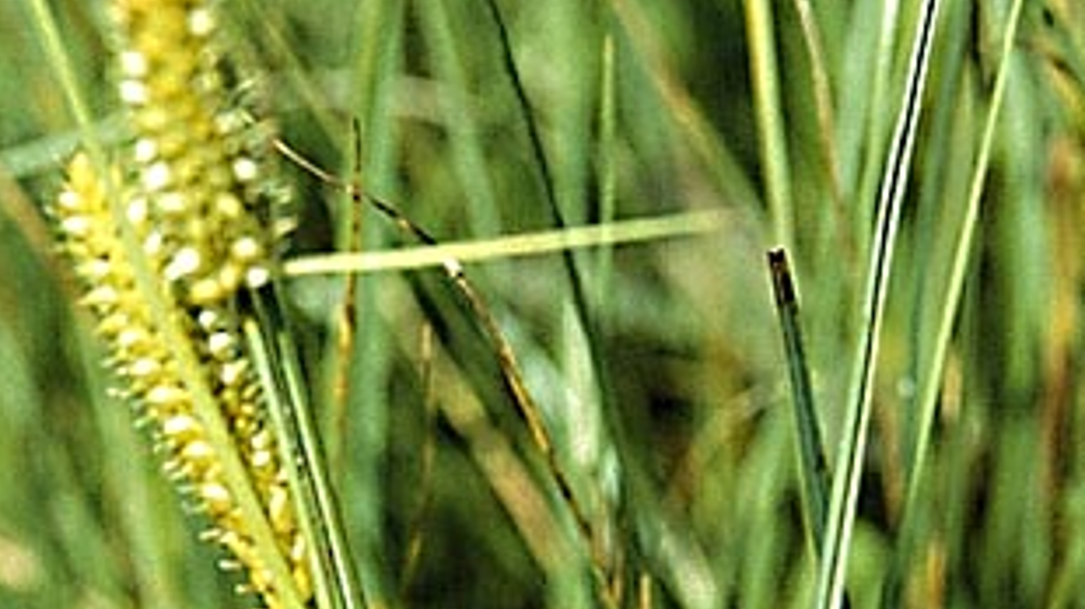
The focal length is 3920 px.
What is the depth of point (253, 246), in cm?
29.1
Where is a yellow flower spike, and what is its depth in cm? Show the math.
Position in the image: (173, 390)
Edges: (68, 166), (302, 596)
Apparent size = √((302 − 68)² + (596 − 166)²) = 490 px
Actual size ≈ 3.9 cm
Depth = focal length × actual size ÷ apparent size = 3920 × 3.9 ÷ 490 = 31.2 cm
